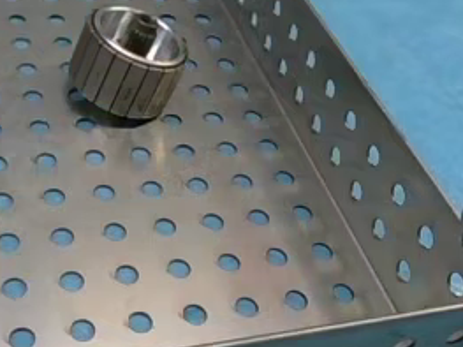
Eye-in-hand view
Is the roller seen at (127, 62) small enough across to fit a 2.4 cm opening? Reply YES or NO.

NO

